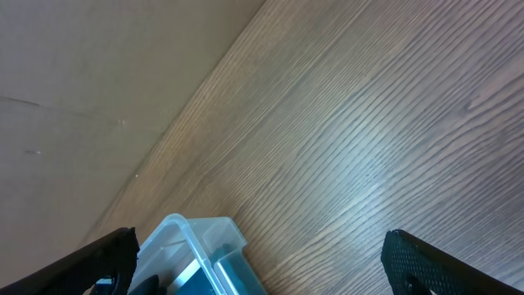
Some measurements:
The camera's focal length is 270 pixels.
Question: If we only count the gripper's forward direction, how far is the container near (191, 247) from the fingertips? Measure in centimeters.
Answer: It's 20.5 cm.

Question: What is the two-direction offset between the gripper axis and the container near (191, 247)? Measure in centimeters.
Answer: You'd move 9.6 cm to the left and 21.0 cm down.

